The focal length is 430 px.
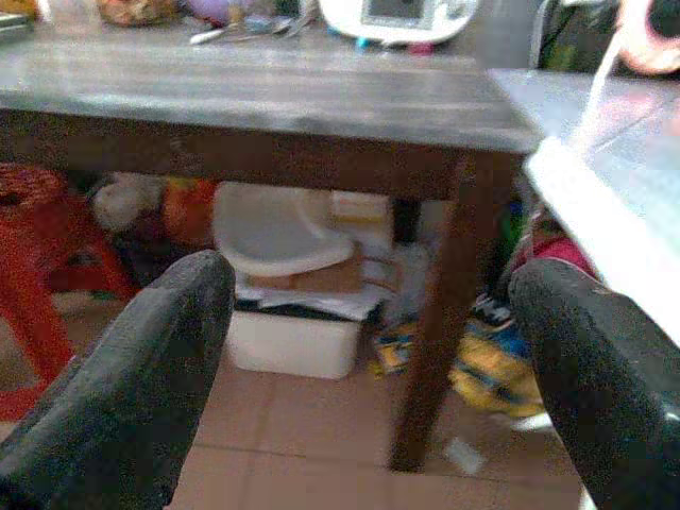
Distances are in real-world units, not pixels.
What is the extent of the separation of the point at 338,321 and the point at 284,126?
530mm

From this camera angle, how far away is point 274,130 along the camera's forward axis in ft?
1.374

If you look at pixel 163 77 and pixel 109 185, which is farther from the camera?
pixel 109 185

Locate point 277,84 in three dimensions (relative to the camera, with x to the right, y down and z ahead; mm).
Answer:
(-73, -194, 497)

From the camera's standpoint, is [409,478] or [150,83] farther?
[409,478]

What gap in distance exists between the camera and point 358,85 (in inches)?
20.18

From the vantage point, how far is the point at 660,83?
0.623 m

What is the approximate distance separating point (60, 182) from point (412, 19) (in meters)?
0.702

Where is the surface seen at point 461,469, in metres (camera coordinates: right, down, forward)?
(0.239, 0.431, 0.855)

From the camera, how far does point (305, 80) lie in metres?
0.521

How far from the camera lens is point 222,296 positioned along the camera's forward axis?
0.094 metres

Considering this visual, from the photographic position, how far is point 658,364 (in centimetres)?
6.2

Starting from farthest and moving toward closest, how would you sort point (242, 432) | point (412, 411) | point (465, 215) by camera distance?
1. point (242, 432)
2. point (412, 411)
3. point (465, 215)

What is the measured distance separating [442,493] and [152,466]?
0.894 metres

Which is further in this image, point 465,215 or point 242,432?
point 242,432

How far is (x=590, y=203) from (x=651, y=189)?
0.053 metres

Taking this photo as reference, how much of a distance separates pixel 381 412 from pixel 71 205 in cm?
75.4

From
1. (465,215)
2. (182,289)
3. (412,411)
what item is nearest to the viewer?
(182,289)

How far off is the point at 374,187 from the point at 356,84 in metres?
0.142

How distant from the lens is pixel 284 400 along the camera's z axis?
95.4 cm

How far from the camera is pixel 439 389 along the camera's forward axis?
685 mm

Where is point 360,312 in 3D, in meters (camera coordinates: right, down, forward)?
(0.039, 0.122, 0.863)

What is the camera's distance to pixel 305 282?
88.7 centimetres
